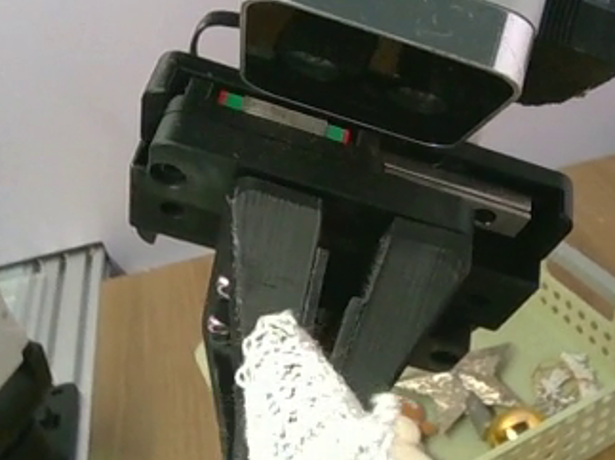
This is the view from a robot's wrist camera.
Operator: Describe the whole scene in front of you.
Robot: A black gripper with two fingers is in the foreground, with a white textured object at its fingertips. Behind it, a pale green basket holding a shiny star, a gold ball and other small items sits on a wooden surface. The wall in the background is pale, and there is a ridged grey metal piece on the left.
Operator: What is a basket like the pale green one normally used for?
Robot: It is normally used for holding and carrying small items.
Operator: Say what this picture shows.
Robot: The picture shows a black robotic gripper with a white textured object at its fingers, above a wooden surface with a basket of decorations.
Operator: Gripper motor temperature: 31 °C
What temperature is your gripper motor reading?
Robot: My gripper motor is reading 31 °C.
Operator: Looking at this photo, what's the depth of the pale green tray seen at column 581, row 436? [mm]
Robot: The pale green tray seen at column 581, row 436 has a depth from the camera of 486 mm.
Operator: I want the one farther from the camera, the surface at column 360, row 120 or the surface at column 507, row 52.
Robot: Of the pair the surface at column 360, row 120 and the surface at column 507, row 52, the one farther out is the surface at column 360, row 120.
